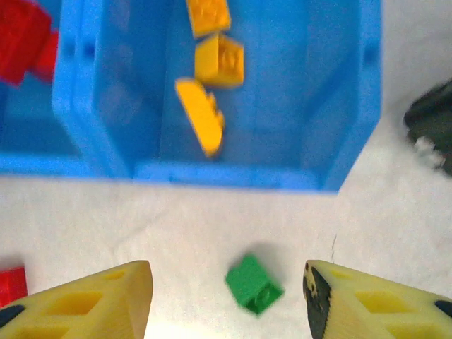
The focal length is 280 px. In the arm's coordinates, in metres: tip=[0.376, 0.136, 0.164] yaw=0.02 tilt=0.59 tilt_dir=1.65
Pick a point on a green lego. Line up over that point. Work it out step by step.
Green lego: pixel (255, 291)
Spot straight below the gripper: (234, 232)
Offset right in the image ≈ 0.015 m
Offset up in the image ≈ -0.040 m
Image right, in the arm's axes = (cos(yaw), sin(yaw)) = (cos(0.02), sin(0.02)) = (1.000, 0.020)
Image up, in the arm's axes = (-sin(yaw), cos(yaw)) = (-0.020, 1.000)
Move = offset right × image right + offset up × image up = 0.015 × (1.000, 0.020) + (-0.040) × (-0.020, 1.000) = (0.016, -0.040) m
Goal = tip + move = (0.376, 0.136) + (0.016, -0.040) = (0.392, 0.096) m
Distance to move = √(0.016² + (-0.040)²) = 0.043 m
Already lined up (within 0.02 m)? 0.043 ≥ 0.02, so no
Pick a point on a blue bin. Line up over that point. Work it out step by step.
Blue bin: pixel (37, 146)
Spot straight below the gripper: (234, 232)
Offset right in the image ≈ -0.182 m
Offset up in the image ≈ 0.081 m
Image right, in the arm's axes = (cos(yaw), sin(yaw)) = (cos(0.02), sin(0.02)) = (1.000, 0.020)
Image up, in the arm's axes = (-sin(yaw), cos(yaw)) = (-0.020, 1.000)
Move = offset right × image right + offset up × image up = -0.182 × (1.000, 0.020) + 0.081 × (-0.020, 1.000) = (-0.184, 0.077) m
Goal = tip + move = (0.376, 0.136) + (-0.184, 0.077) = (0.192, 0.213) m
Distance to move = √((-0.184)² + 0.077²) = 0.199 m
Already lined up (within 0.02 m)? 0.199 ≥ 0.02, so no
